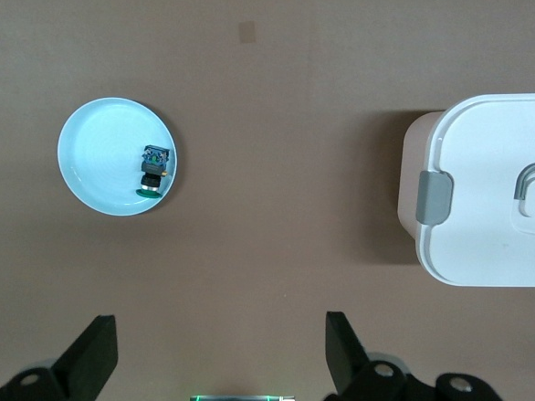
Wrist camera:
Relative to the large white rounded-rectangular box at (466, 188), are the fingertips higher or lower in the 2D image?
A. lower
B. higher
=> A. lower
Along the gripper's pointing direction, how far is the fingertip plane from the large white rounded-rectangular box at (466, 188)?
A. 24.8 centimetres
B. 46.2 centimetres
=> A. 24.8 centimetres
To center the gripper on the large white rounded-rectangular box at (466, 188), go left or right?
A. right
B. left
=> A. right
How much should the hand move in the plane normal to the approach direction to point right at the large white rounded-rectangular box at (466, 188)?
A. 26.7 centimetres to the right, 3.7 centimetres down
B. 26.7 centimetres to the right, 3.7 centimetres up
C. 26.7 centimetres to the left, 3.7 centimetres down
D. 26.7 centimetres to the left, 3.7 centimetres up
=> B. 26.7 centimetres to the right, 3.7 centimetres up
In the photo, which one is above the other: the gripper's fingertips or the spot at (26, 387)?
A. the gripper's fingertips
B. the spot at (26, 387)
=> A. the gripper's fingertips
